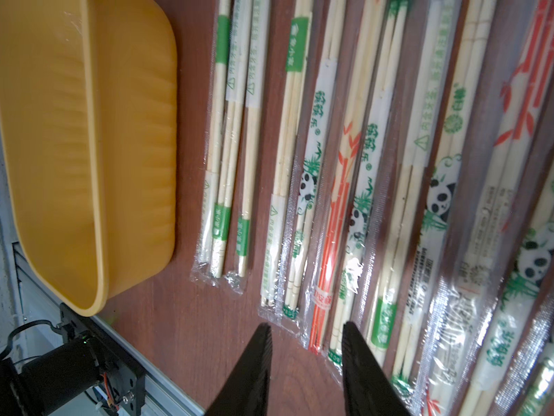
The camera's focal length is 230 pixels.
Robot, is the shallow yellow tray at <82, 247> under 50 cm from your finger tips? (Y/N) Y
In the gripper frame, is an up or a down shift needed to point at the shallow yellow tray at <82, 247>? down
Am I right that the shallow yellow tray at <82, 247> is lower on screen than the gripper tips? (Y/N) N
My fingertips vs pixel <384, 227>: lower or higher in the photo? lower
